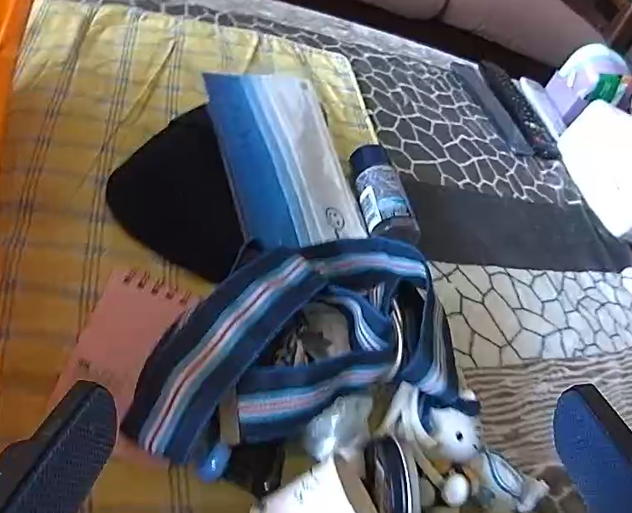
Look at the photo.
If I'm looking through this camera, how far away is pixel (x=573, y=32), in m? 1.274 meters
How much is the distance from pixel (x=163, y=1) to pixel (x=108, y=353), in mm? 410 millimeters
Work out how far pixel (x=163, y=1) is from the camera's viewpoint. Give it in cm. 50.0 centimeters
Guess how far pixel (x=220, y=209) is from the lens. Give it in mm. 328 millimeters
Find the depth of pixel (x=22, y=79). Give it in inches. 13.6 inches
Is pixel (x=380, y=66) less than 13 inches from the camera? no
